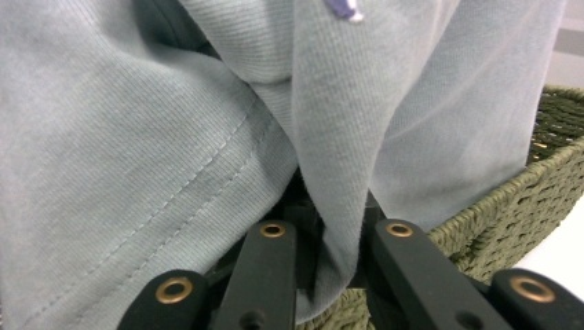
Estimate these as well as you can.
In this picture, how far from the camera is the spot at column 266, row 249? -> 6.5 centimeters
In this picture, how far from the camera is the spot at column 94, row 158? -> 8.8 centimeters
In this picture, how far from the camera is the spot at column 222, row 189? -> 9.3 centimeters
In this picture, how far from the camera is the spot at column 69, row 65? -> 8.4 centimeters
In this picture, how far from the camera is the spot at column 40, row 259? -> 9.3 centimeters
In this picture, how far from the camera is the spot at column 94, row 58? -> 8.3 centimeters
